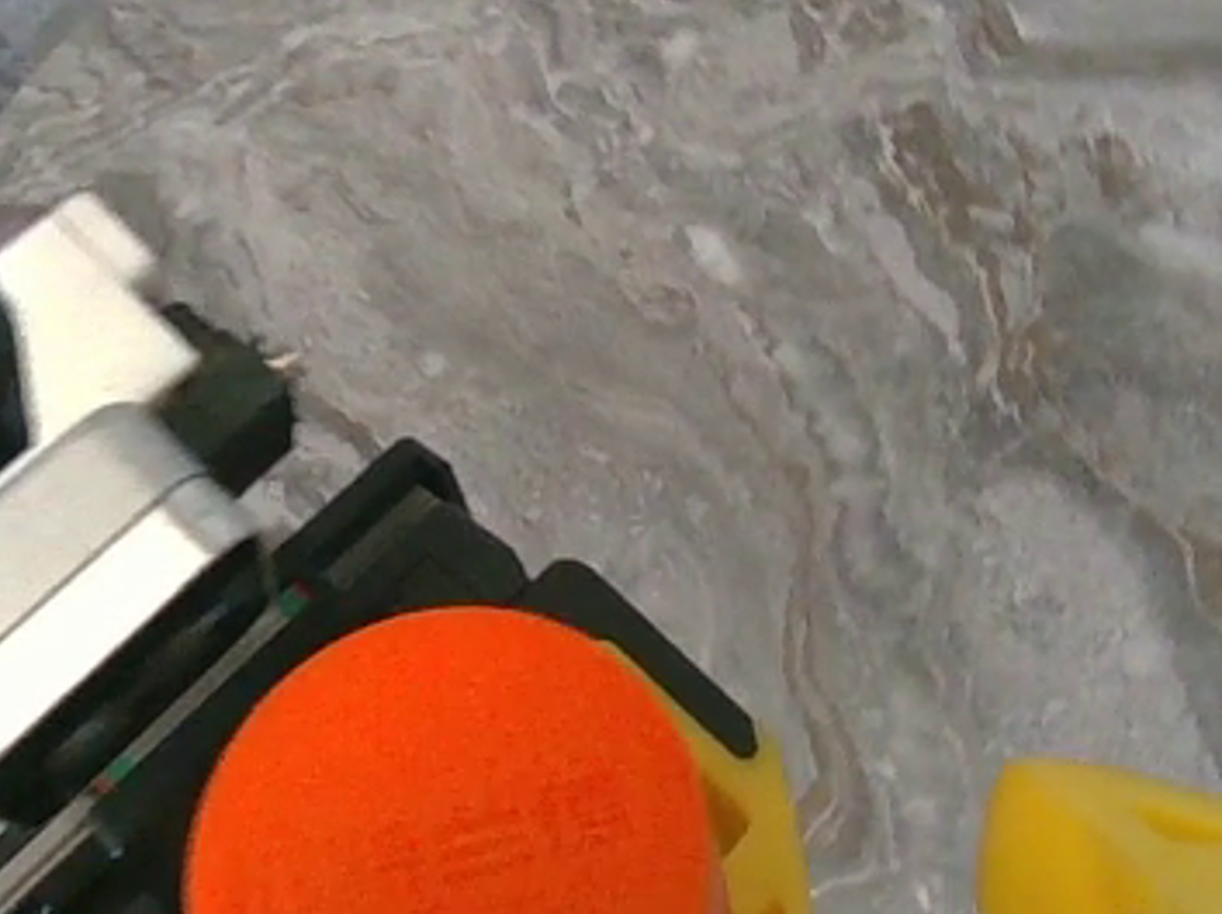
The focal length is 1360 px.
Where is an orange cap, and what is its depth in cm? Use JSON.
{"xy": [462, 908], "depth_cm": 11.8}
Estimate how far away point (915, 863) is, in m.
0.361
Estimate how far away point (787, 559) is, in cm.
42.4
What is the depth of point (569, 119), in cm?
57.1
